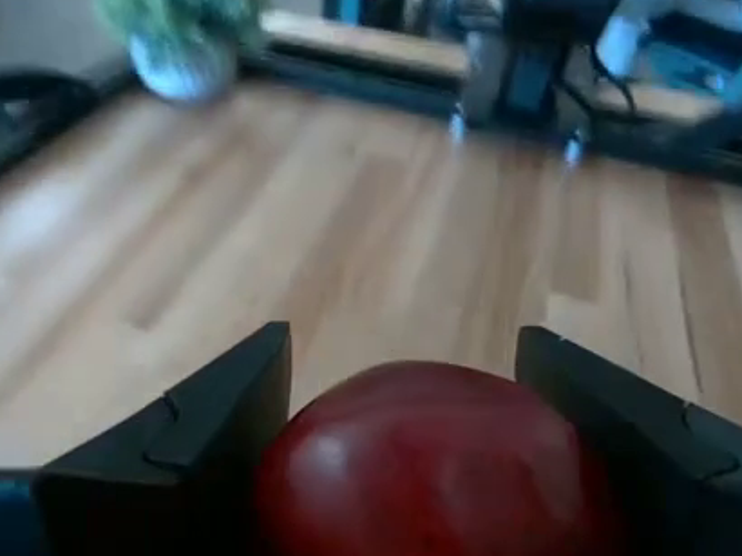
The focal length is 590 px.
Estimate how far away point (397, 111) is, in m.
0.575
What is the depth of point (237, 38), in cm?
51.2
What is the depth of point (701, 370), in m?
0.354
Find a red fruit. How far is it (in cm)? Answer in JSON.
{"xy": [429, 480], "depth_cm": 6.9}
